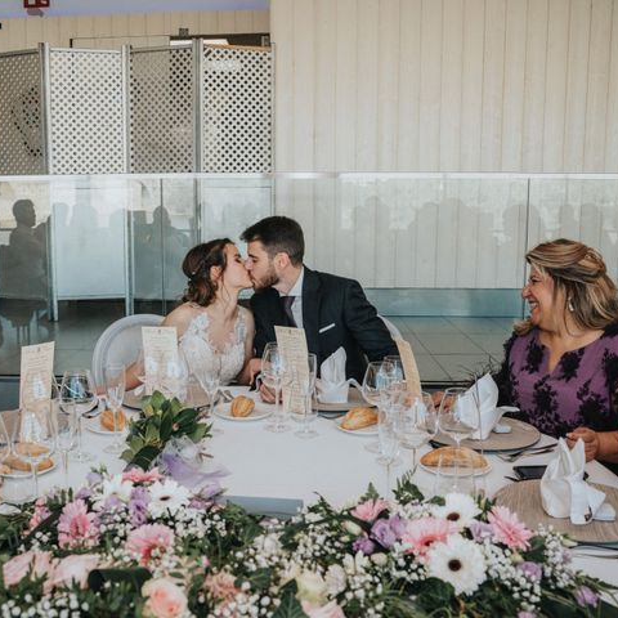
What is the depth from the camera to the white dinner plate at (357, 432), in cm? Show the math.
Edges: (335, 428), (378, 429)
Physical size parallel to the image plane: about 11.8 cm
Size in pixels = sqrt((378 - 335)^2 + (429 - 428)^2) = 43 px
Focal length: about 790 px
Depth = focal length * physical size / size in pixels = 790 * 11.8 / 43 = 216.8 cm
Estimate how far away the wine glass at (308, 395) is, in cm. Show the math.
Edges: (308, 353), (307, 437)
Physical size parallel to the image plane: about 23.7 cm
Size in pixels = sqrt((308 - 307)^2 + (437 - 353)^2) = 84 px
Depth = focal length * physical size / size in pixels = 790 * 23.7 / 84 = 222.9 cm
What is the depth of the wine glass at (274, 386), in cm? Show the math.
Edges: (270, 343), (276, 432)
Physical size parallel to the image plane: about 25.8 cm
Size in pixels = sqrt((276 - 270)^2 + (432 - 343)^2) = 89 px
Depth = focal length * physical size / size in pixels = 790 * 25.8 / 89 = 229.0 cm
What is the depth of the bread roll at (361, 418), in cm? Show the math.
Edges: (340, 424), (378, 417)
Physical size parallel to the image plane: about 10.9 cm
Size in pixels = sqrt((378 - 340)^2 + (424 - 417)^2) = 39 px
Depth = focal length * physical size / size in pixels = 790 * 10.9 / 39 = 220.8 cm
